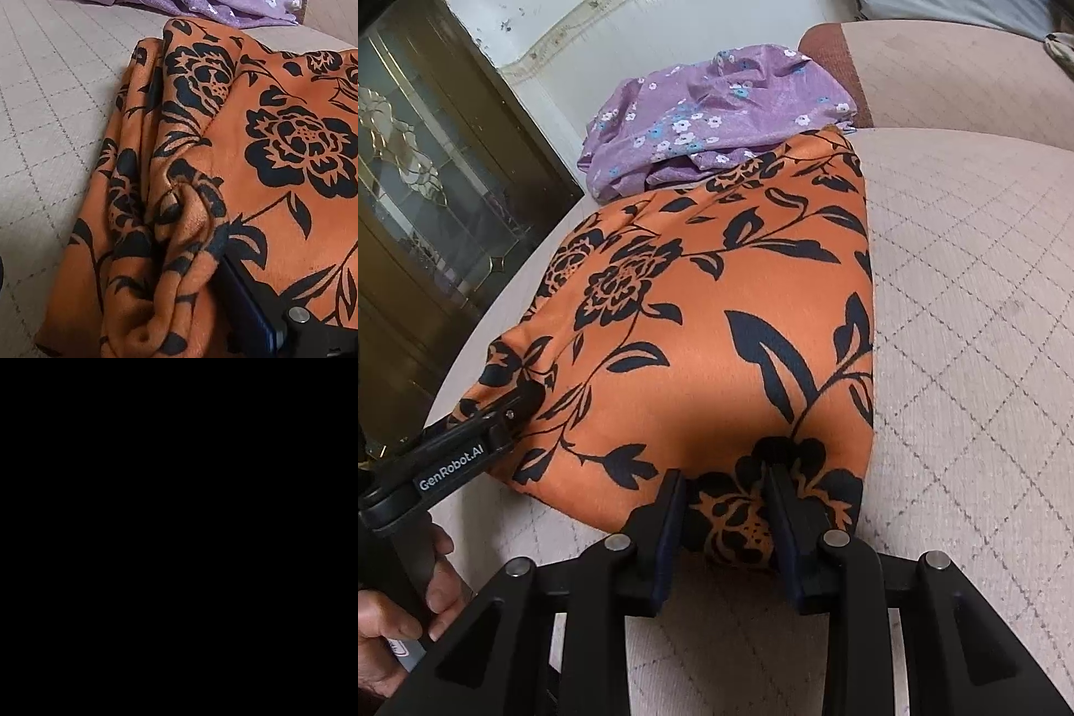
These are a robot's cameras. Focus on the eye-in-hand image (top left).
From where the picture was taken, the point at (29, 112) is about 20.7 centimeters away.
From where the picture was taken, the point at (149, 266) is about 10.2 centimeters away.
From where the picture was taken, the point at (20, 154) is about 17.7 centimeters away.
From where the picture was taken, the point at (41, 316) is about 11.8 centimeters away.
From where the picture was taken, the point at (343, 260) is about 11.2 centimeters away.
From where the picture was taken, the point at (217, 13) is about 37.2 centimeters away.
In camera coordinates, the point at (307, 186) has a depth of 13.4 centimeters.
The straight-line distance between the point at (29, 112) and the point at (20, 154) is 4.7 centimeters.
